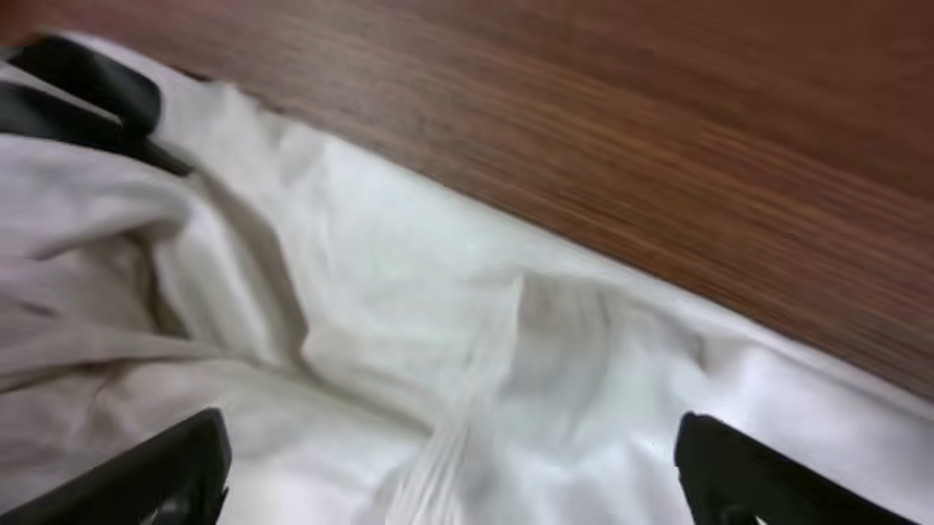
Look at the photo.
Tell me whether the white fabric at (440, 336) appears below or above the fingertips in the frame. above
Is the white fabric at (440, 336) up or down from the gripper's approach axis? down
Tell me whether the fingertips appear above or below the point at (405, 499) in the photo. above
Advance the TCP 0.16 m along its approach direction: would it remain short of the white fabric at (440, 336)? no
